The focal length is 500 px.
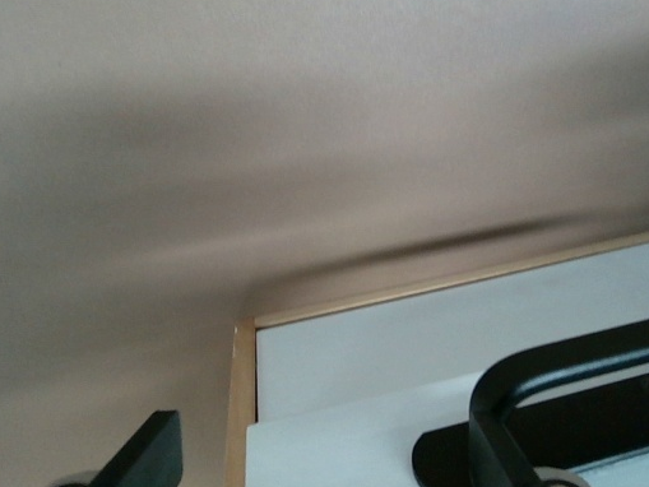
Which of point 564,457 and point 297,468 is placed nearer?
point 564,457

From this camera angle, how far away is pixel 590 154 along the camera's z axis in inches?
11.44

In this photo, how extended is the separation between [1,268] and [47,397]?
8.5 cm

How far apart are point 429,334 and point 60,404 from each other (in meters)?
0.22

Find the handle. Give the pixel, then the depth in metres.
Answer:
(611, 361), 0.149 metres

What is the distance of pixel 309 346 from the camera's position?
0.894 feet

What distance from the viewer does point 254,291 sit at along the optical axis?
0.965ft

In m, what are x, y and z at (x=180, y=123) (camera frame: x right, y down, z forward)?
(-0.072, -0.060, 0.251)

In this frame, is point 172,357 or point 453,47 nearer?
point 453,47

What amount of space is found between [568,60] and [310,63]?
14.6cm

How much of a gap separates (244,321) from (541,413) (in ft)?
0.59

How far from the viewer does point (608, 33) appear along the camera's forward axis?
26.2cm

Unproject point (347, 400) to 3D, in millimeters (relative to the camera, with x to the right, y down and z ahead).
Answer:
(11, 73, 230)

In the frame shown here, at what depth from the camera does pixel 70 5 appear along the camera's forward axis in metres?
0.23

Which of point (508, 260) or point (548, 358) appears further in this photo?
point (508, 260)

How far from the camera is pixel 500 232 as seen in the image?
303 millimetres

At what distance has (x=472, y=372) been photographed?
232 mm

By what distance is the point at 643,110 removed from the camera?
0.28m
